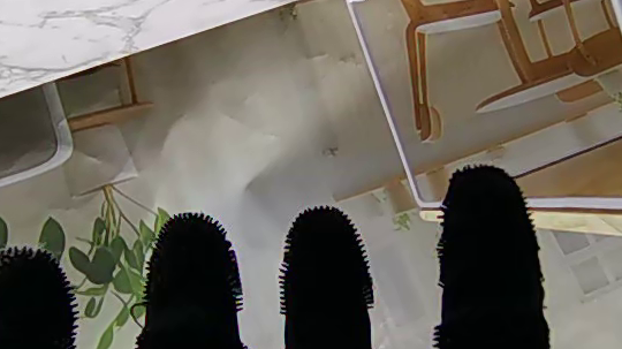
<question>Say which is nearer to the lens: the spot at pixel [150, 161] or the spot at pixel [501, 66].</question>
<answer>The spot at pixel [150, 161]</answer>
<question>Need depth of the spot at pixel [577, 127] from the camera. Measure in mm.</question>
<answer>815mm</answer>
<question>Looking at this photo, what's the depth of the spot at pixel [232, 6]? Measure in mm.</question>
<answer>446mm</answer>
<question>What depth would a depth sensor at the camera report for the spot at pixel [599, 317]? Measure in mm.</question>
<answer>719mm</answer>
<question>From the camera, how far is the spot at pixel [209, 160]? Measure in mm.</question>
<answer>732mm</answer>
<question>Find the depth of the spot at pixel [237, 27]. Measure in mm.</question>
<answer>761mm</answer>
